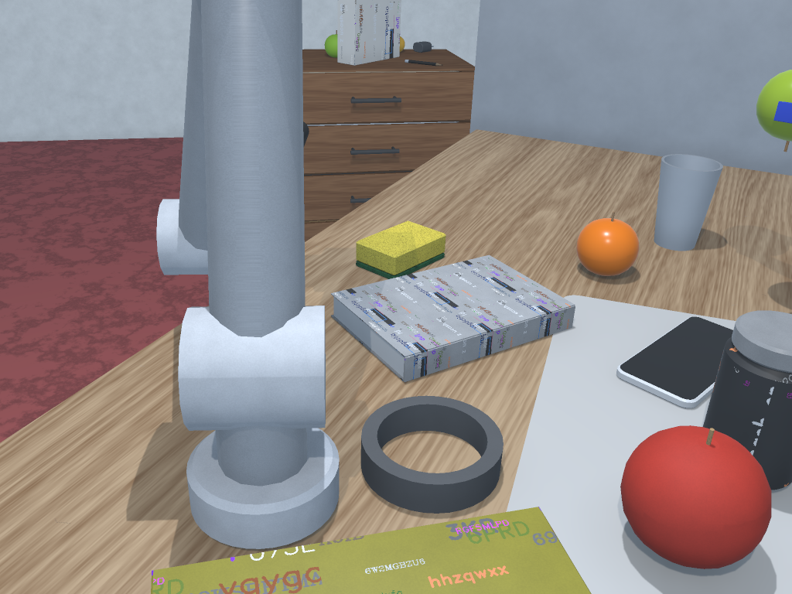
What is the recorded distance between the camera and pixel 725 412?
0.50 meters

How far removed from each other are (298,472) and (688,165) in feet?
2.12

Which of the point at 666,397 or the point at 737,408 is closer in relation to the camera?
the point at 737,408

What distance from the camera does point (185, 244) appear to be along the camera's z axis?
2.246 ft

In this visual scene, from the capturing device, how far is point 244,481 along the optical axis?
451 millimetres

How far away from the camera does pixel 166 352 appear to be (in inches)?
25.50

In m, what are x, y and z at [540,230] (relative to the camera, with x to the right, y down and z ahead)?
(0.178, -0.083, 0.930)

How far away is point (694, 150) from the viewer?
1213 millimetres

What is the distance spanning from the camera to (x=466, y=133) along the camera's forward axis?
2.01 m

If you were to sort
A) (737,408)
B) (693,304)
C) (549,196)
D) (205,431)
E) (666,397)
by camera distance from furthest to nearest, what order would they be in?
(549,196)
(693,304)
(666,397)
(205,431)
(737,408)

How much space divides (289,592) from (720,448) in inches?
10.31

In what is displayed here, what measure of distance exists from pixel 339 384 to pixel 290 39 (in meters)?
0.29

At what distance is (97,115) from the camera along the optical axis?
354.7 cm

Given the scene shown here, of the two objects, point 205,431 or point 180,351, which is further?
point 205,431

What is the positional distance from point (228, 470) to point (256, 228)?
0.15 metres

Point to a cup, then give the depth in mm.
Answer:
(684, 199), 852 mm

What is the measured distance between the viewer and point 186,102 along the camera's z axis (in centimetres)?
53.6

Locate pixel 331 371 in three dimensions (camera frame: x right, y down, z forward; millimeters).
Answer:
(-54, 62, 629)
